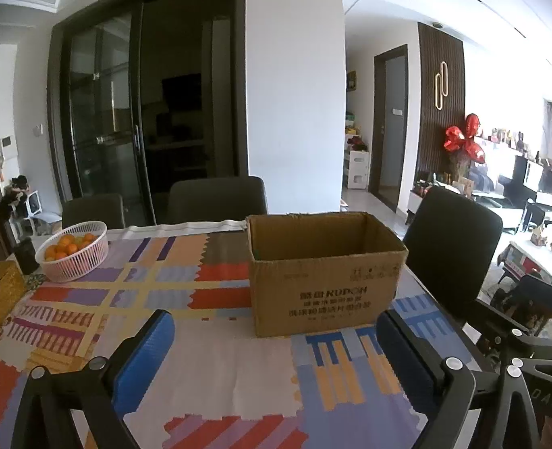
(1) Roughly how far is point <240, 214> from the cardboard box seen at <324, 273> in the actual scene?
A) 0.93 metres
B) 0.61 metres
C) 0.40 metres
D) 1.43 metres
Solution: B
(2) How much distance separates the camera from the cardboard box seen at <324, 273>?
A) 0.32 metres
B) 0.18 metres
Solution: A
(3) Length of the straight line joining point <306, 301> and point <156, 115>?
A) 1.95 metres
B) 0.96 metres
Solution: A
(4) Okay, point <368, 137> versus point <240, 214>: which one's closer to the camera?
A) point <368, 137>
B) point <240, 214>
Solution: B
(5) Is it the case that point <392, 215> lies farther from the camera than point <156, 115>?
A) No
B) Yes
Solution: B
(6) Please tell me the depth of point <146, 425> as seen from the camera.
A) 0.29 metres
B) 0.42 metres
C) 0.21 metres
D) 0.60 metres
Solution: C
(7) What's the depth of point <380, 40> in this frame?
A) 1.15 metres
B) 1.70 metres
C) 2.51 metres
Solution: C
(8) Report the depth value at point <306, 301>.
A) 0.65 metres
B) 0.34 metres
C) 1.25 metres
Solution: B
